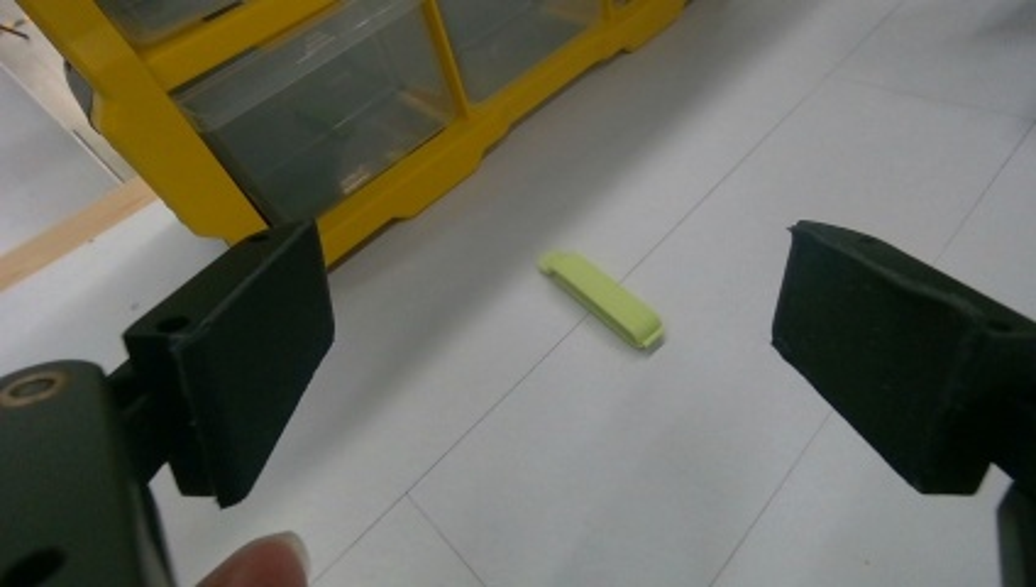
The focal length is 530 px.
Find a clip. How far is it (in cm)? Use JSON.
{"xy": [602, 299], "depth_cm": 21.3}
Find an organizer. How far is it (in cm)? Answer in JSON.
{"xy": [304, 135], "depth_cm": 23.6}
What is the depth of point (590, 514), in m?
0.172
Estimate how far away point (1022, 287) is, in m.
0.191
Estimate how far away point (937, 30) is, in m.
0.298
